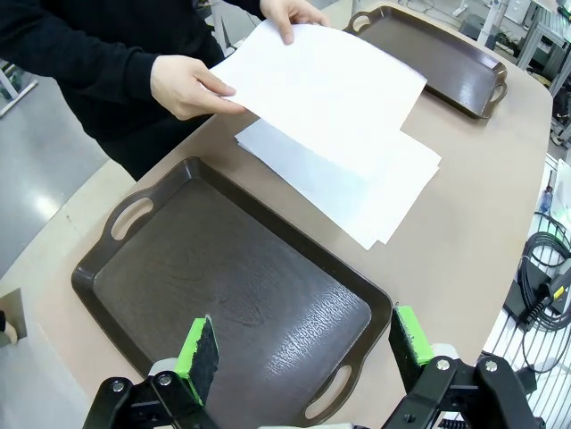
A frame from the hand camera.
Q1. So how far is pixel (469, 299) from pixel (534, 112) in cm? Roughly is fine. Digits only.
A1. 56

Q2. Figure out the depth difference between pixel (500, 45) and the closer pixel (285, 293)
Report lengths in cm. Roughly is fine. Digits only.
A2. 172

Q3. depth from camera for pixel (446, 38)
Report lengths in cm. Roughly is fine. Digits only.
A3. 67

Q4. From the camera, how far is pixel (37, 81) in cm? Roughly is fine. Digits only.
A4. 206

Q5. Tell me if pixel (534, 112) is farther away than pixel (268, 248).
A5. yes

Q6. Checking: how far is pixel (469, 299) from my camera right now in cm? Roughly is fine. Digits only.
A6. 42

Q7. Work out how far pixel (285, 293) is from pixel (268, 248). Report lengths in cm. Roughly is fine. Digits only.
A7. 7

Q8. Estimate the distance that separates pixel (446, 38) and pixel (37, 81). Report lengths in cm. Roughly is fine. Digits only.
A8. 320

